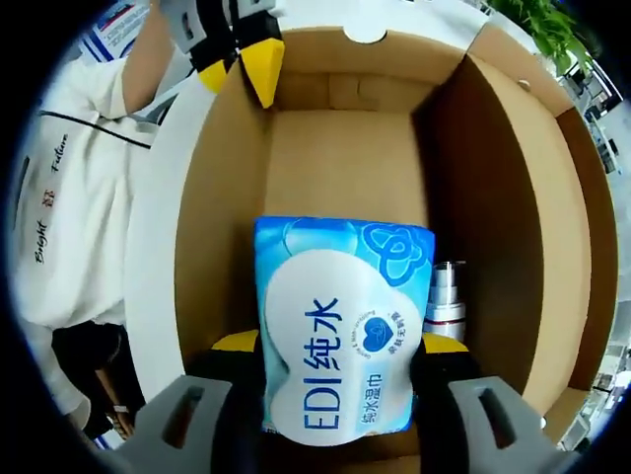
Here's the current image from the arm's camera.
less depth (the surface at <453, 153> vs the surface at <293, 306>)	The surface at <293, 306>.
nearer the camera, the surface at <198, 314> or the surface at <298, 199>	The surface at <198, 314>.
camera-nearest of the surface at <354, 205> and the surface at <290, 309>	The surface at <290, 309>.
camera depth of the surface at <266, 321>	8 centimeters.
range the surface at <453, 153> to the surface at <290, 309>	15 centimeters.
the surface at <298, 199> to the surface at <293, 306> dist	9 centimeters.
